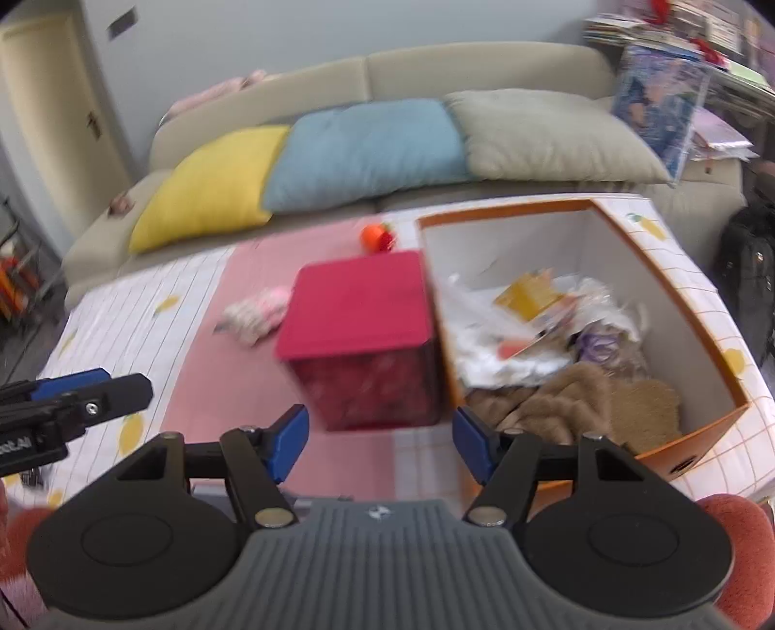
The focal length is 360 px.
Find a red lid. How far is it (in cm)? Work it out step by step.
Pixel: (367, 303)
Endpoints: (287, 314), (427, 296)
Apparent size = sqrt((427 - 287)^2 + (314 - 296)^2) = 141 px
Real size: about 11.6 cm
Depth = focal length * real size / apparent size = 360 * 11.6 / 141 = 29.6 cm
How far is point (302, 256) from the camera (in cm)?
58.0
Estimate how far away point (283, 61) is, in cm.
113.6
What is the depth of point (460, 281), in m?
0.424
